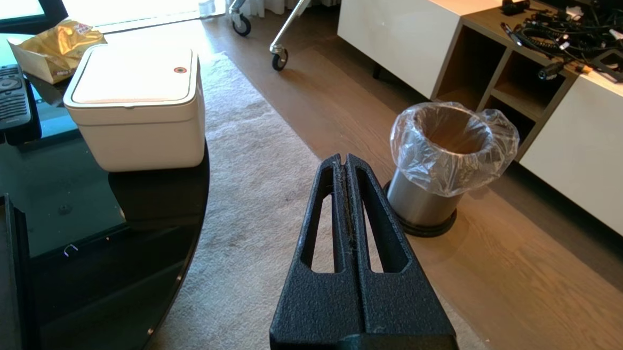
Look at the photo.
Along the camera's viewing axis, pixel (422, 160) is 79.1 centimetres out.
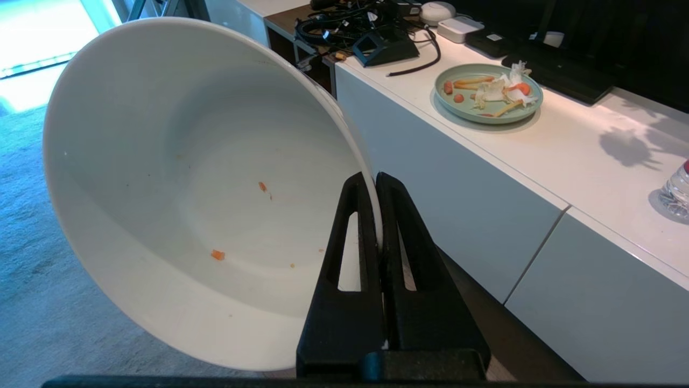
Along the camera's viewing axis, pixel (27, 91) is 162.1 centimetres out.
